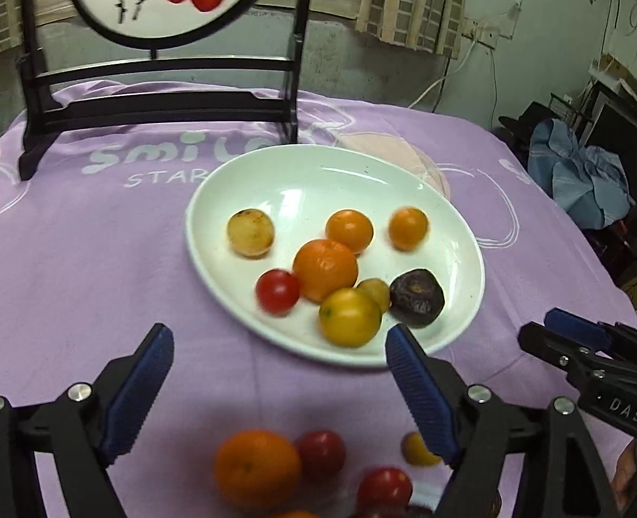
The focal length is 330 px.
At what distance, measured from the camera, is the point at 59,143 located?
319 millimetres

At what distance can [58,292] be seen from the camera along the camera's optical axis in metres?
0.189

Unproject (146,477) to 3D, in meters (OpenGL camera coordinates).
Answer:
(-0.090, -0.125, -0.133)

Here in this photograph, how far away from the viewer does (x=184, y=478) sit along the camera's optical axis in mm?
140

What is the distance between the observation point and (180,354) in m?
0.191

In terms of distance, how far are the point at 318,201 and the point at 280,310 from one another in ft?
0.478

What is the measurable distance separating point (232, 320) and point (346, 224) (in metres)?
0.113

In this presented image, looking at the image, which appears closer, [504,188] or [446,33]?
[504,188]

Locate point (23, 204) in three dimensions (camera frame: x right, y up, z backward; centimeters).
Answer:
(-29.9, 5.1, -22.9)

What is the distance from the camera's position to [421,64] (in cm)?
92.7

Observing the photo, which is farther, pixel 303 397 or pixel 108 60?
pixel 108 60

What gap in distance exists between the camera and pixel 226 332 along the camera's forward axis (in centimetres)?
20.9

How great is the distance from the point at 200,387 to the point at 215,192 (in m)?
0.165

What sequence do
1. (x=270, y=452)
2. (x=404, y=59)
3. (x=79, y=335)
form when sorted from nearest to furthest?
(x=270, y=452) → (x=79, y=335) → (x=404, y=59)

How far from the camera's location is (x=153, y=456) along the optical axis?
0.143m

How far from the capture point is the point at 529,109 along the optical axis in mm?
944

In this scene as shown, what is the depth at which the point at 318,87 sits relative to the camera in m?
0.953

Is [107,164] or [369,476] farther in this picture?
[107,164]

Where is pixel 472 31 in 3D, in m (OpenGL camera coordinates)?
(0.578, 0.776, -0.854)

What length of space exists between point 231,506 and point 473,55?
131.6cm

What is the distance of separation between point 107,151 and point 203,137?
0.401 ft

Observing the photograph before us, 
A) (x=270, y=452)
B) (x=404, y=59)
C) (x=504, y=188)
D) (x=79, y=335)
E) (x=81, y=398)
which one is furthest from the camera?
(x=404, y=59)

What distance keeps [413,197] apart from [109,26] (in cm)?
41.0
